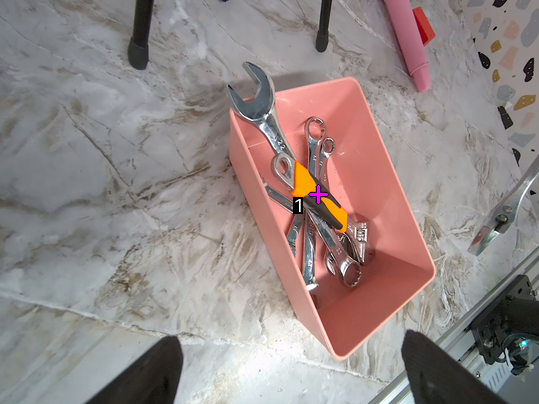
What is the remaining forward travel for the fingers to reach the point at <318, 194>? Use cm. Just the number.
14.2
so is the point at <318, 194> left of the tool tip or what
No
